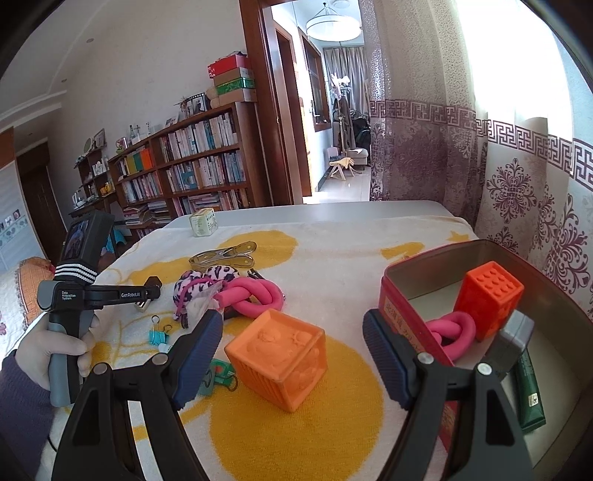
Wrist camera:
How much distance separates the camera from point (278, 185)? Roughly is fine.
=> 152 centimeters.
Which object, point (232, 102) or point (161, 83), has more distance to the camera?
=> Point (161, 83).
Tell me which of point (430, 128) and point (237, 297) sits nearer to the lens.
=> Point (237, 297).
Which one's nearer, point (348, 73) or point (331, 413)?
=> Point (331, 413).
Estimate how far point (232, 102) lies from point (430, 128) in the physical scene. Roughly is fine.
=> 110 centimeters.
